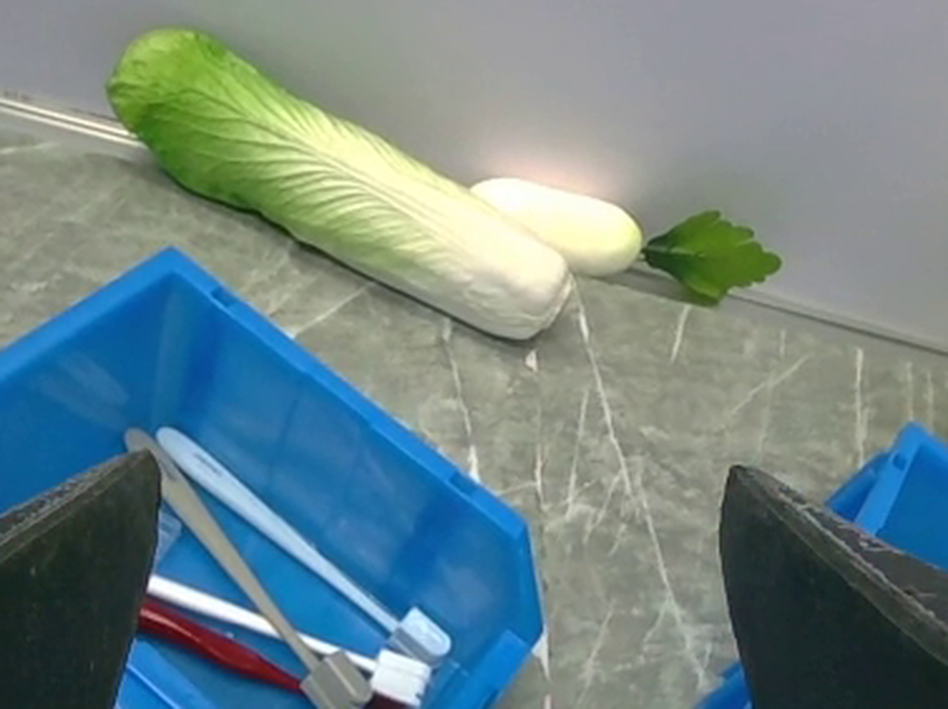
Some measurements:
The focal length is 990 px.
Where in the image do you see the red brush, and how far from the camera (in centimetres)? Don't guess: give missing if it isn't shown. -> 220,644, 44 cm
Can you see a small bin? -> Yes
What lateral offset separates the toothbrush located at 292,539 from the gripper's fingertips? (Unit: centimetres) No need to be exact. Tell me briefly. Don't guess: give missing if it isn't shown. -> Close to 9 cm to the left.
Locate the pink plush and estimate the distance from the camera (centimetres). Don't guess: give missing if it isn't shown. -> missing
Fingertips to the grey brush located at 242,577, what's the distance? (Unit: centimetres) No need to be exact. Tell me briefly. Don't guess: give missing if it isn't shown. -> About 34 cm.
